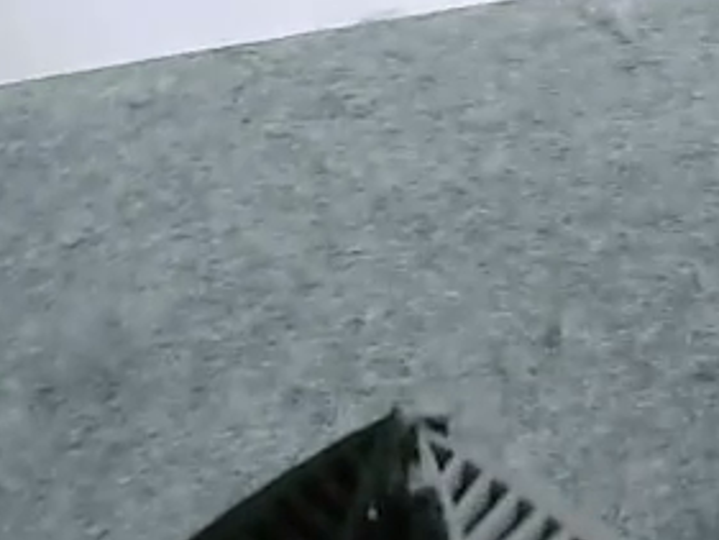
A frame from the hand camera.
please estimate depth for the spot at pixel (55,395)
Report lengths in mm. 311 mm.
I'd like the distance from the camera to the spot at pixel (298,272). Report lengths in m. 0.336 m.
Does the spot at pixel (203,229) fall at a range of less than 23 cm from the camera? No.
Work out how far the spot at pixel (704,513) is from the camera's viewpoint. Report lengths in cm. 24.5 cm.
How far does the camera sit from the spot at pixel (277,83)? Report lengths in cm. 42.7 cm.
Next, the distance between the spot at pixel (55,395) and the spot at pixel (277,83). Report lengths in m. 0.161 m.
